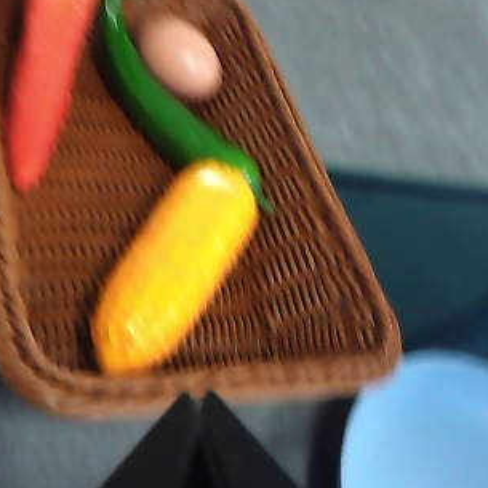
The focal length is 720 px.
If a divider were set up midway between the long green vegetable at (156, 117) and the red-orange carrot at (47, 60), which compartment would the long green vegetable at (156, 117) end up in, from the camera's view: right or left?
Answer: Right
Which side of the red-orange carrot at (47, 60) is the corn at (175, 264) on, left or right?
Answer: Right
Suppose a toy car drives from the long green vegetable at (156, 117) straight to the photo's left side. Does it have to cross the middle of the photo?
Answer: No
